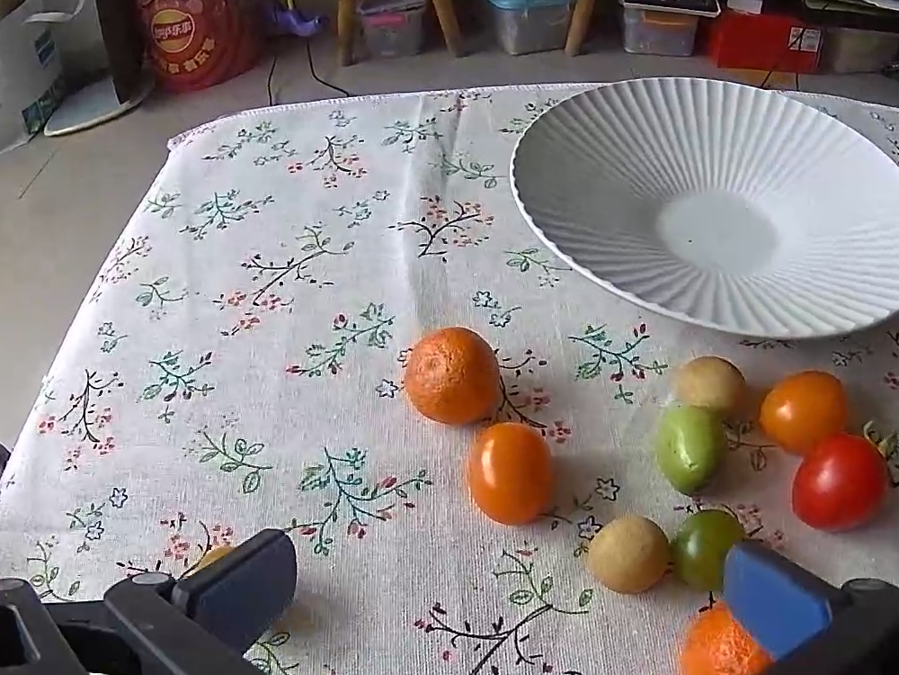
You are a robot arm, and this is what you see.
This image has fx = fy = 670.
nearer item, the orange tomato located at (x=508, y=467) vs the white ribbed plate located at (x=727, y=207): orange tomato
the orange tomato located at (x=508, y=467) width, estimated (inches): 1.2
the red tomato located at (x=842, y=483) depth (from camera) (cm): 20.9
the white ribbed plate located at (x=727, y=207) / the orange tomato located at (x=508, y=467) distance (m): 0.202
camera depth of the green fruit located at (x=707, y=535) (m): 0.208
